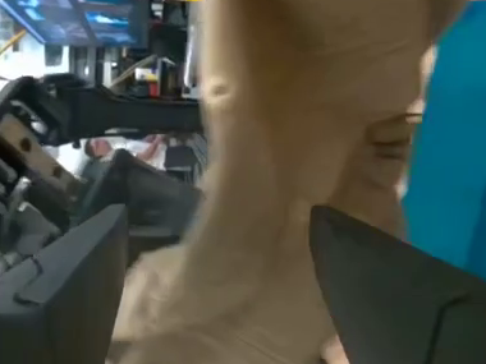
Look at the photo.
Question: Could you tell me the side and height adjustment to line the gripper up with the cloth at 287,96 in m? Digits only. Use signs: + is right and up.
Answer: 0.025, 0.024

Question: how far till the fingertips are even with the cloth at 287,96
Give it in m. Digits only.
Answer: 0.044

